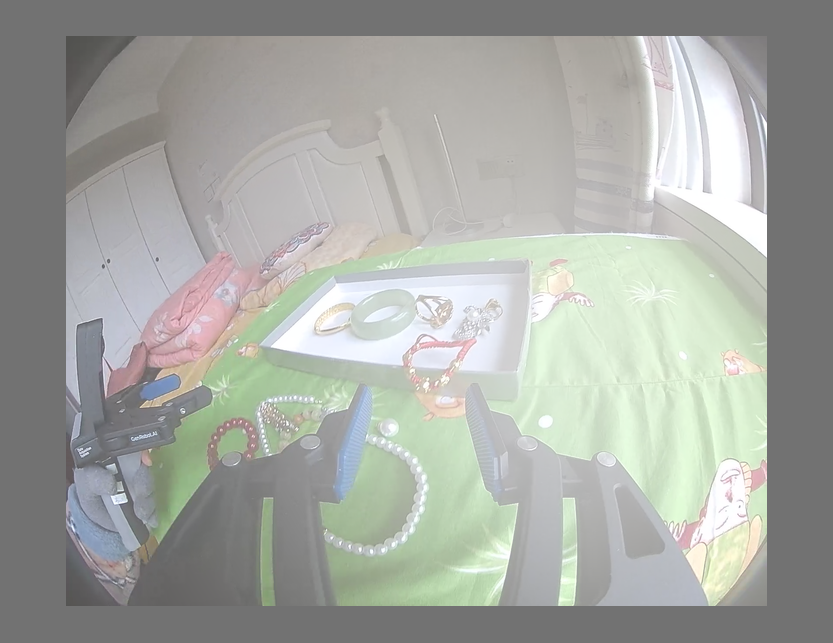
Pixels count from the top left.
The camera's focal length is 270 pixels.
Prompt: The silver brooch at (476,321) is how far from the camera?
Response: 9.9 inches

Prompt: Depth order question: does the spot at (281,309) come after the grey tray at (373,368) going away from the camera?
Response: yes

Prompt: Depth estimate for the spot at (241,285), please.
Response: 42.9 inches

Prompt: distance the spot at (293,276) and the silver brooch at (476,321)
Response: 33.8 inches

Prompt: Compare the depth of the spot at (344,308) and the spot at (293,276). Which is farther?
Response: the spot at (293,276)

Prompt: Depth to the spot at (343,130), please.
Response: 36.4 inches

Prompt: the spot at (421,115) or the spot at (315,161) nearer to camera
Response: the spot at (421,115)

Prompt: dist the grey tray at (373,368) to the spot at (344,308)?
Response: 6.7 inches

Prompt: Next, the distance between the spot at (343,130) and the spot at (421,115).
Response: 14.1 inches

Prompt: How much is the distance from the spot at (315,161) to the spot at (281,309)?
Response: 37.4 inches

